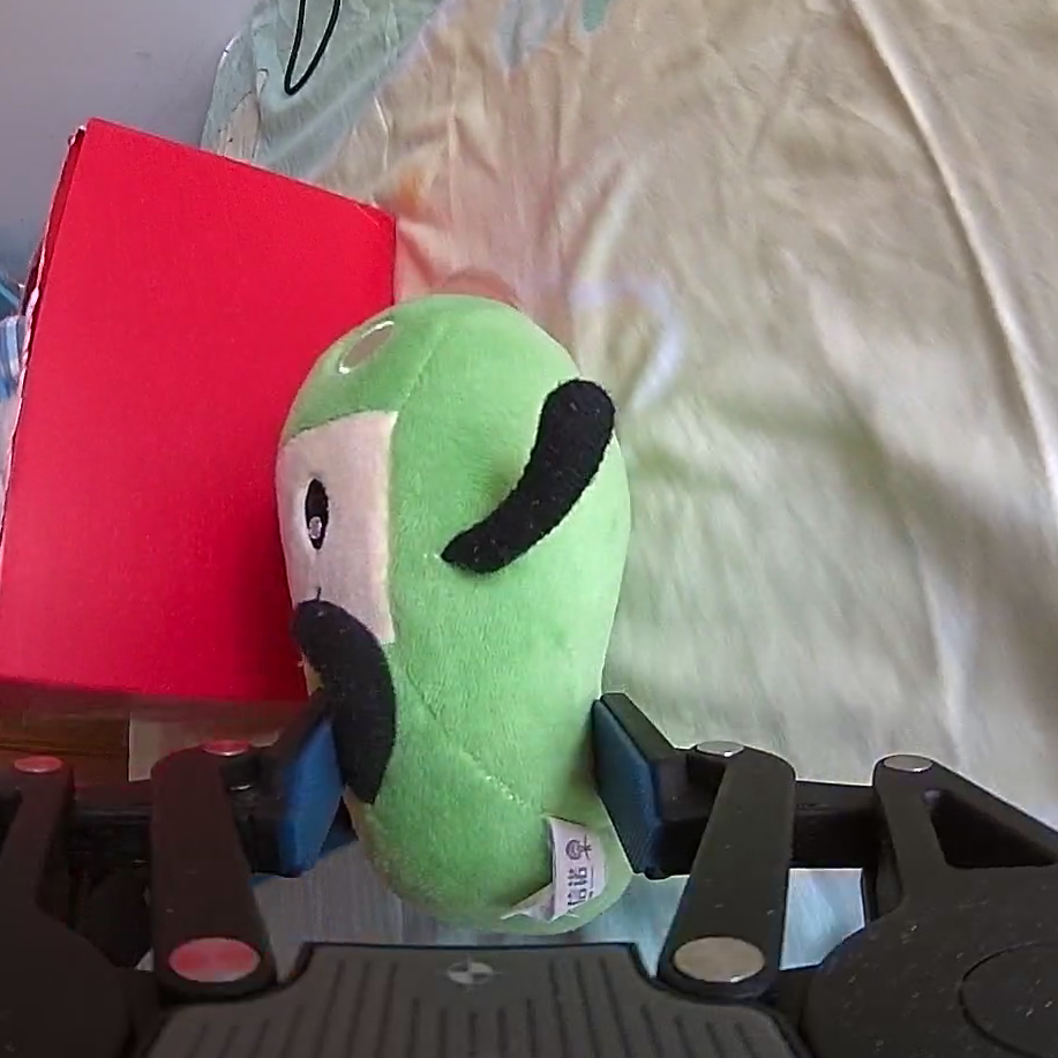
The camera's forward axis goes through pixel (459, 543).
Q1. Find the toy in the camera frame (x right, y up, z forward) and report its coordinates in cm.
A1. (0.0, -1.6, 12.5)

